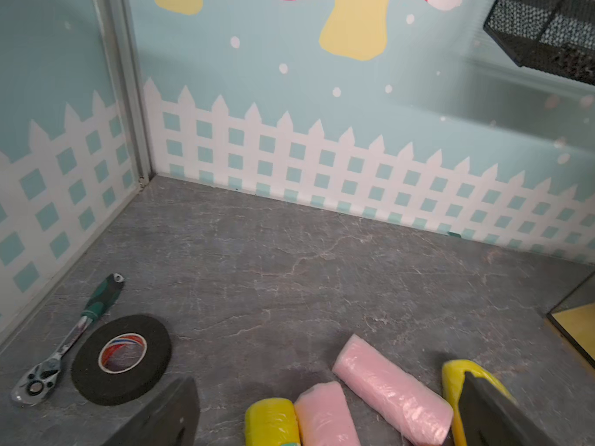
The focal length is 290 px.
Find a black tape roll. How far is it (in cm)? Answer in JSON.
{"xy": [112, 386], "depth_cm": 29.0}
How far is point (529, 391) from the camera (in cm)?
41.0
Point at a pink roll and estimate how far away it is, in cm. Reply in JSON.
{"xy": [412, 407], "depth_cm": 31.7}
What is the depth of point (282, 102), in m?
0.526
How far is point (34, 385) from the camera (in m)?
0.277
